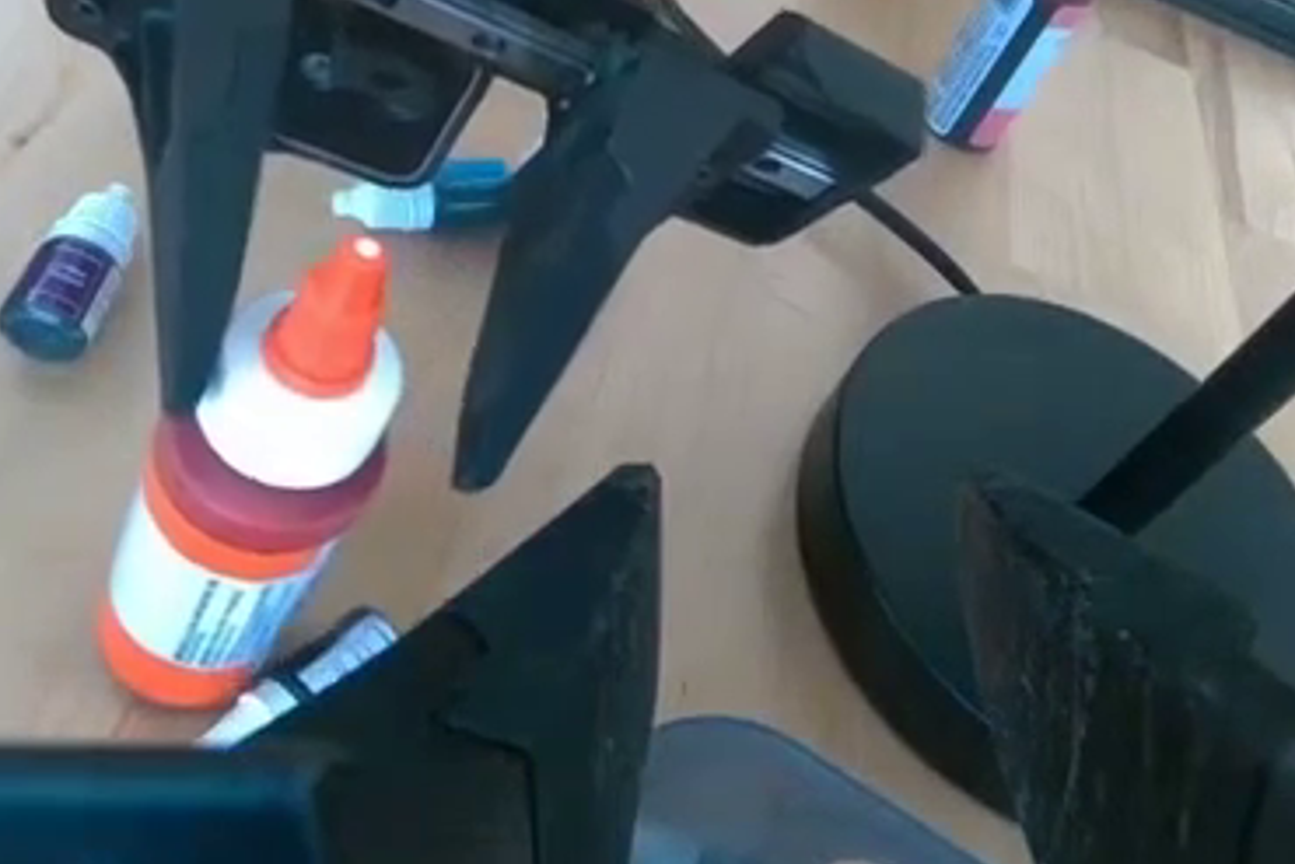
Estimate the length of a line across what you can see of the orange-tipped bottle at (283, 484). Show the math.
True size: about 2.9 cm
Endpoints: (180, 418), (347, 526)
Size in pixels = sqrt((347 - 180)^2 + (526 - 418)^2) = 199 px
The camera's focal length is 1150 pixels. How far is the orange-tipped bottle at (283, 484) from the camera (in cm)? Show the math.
Distance from the camera = focal length * true size / size in pixels = 1150 * 2.9 / 199 = 16.8 cm
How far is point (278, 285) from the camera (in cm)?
28.8
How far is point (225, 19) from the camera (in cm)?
14.6
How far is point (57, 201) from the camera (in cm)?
28.2
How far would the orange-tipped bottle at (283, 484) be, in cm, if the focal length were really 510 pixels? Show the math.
Distance from the camera = focal length * true size / size in pixels = 510 * 2.9 / 199 = 7.4 cm
